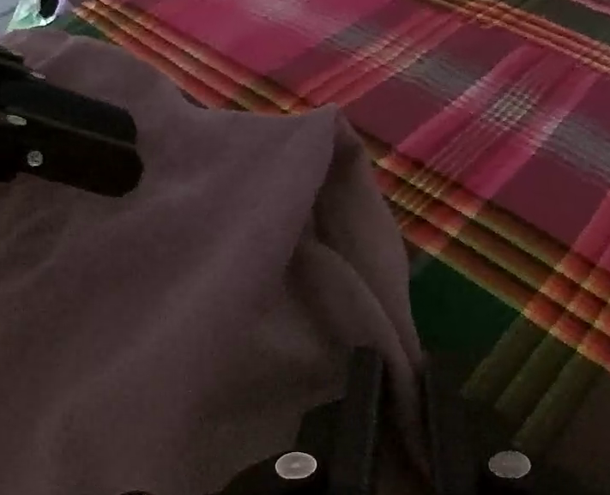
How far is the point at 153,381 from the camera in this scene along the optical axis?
14.1 cm

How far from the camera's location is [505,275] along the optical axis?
160 mm

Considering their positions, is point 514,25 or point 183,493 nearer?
point 183,493

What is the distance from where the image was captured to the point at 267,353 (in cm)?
14.3

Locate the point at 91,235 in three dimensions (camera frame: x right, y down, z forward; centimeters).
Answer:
(-7.5, -0.3, 17.5)

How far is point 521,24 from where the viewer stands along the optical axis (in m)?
0.243

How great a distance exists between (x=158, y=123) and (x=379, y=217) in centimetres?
10.3

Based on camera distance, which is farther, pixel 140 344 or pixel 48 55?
pixel 48 55

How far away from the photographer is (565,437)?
12.6 centimetres

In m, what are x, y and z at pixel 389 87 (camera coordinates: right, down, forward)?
(0.036, -0.071, 0.225)

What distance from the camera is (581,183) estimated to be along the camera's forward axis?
0.176 m

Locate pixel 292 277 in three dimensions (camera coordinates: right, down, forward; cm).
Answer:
(-0.4, 0.9, 15.4)

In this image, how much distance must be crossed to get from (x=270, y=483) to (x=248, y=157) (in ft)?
0.397

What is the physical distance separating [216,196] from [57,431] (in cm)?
9.1

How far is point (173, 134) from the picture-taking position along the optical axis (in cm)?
19.8

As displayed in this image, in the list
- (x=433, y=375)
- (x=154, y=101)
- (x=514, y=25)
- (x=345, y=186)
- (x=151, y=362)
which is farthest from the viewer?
(x=514, y=25)

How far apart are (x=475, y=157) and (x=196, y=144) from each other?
0.344 ft

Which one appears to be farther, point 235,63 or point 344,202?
point 235,63

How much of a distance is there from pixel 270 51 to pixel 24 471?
21.7 cm

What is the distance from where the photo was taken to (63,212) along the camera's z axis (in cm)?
18.6

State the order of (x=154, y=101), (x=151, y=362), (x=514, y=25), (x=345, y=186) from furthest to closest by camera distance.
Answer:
(x=514, y=25) → (x=154, y=101) → (x=345, y=186) → (x=151, y=362)

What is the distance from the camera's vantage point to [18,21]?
53.3 centimetres

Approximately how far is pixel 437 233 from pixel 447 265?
1.4 cm
